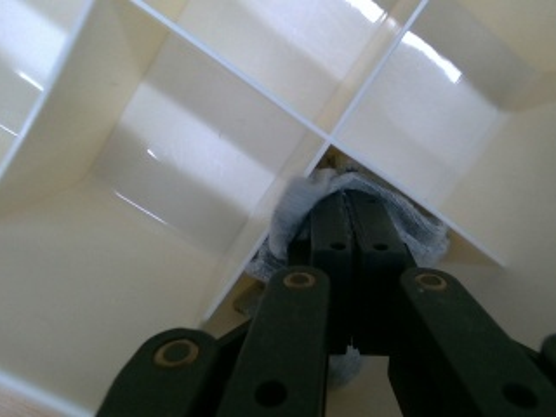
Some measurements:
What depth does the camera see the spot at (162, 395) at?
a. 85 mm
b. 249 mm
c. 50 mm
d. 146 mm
c.
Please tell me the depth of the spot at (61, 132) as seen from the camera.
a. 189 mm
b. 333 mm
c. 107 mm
c.
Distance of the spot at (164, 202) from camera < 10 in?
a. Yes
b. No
a.
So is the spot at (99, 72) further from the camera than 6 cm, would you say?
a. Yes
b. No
a.
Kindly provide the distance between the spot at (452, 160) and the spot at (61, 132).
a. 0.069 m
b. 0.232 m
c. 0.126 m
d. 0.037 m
c.
